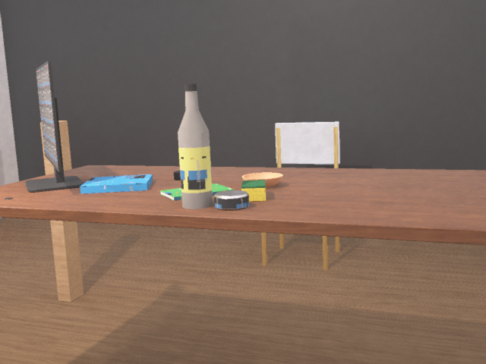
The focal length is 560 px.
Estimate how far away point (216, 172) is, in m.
1.949
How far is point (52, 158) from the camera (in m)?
1.725
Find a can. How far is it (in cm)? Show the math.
Pixel: (231, 200)
Endpoints: (214, 200), (248, 200)
Span in the image = 248 - 214 = 34 px
Actual span ≈ 8.2 cm
Distance from the camera = focal length × actual span / span in the image = 560 × 8.2 / 34 = 135.1 cm
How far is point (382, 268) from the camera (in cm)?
333.0
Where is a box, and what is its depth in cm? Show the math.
Pixel: (117, 183)
Endpoints: (81, 185), (151, 182)
Span in the image = √((151 - 81)² + (185 - 182)²) = 70 px
Actual span ≈ 20.5 cm
Distance from the camera = focal length × actual span / span in the image = 560 × 20.5 / 70 = 164.0 cm
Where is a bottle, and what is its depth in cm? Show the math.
Pixel: (194, 155)
Endpoints: (190, 84), (197, 209)
Span in the image = √((197 - 190)² + (209 - 84)²) = 125 px
Actual span ≈ 30.2 cm
Distance from the camera = focal length × actual span / span in the image = 560 × 30.2 / 125 = 135.3 cm
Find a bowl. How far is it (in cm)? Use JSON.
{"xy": [268, 182], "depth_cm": 158.3}
